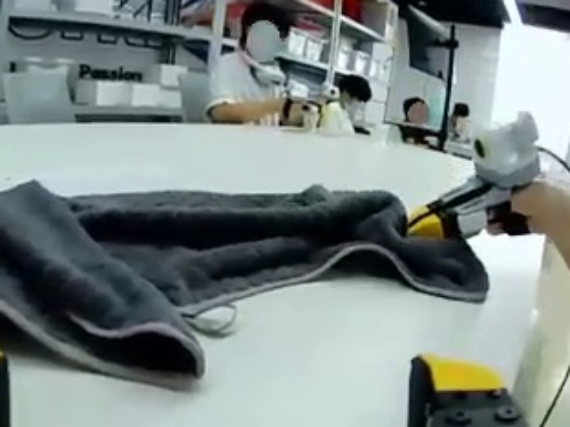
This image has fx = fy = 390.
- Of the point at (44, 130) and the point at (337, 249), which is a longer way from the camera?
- The point at (44, 130).
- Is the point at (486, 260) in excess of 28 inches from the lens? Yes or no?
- No.
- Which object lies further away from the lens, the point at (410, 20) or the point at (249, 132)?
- The point at (410, 20).
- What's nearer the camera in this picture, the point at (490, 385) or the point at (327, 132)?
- The point at (490, 385).
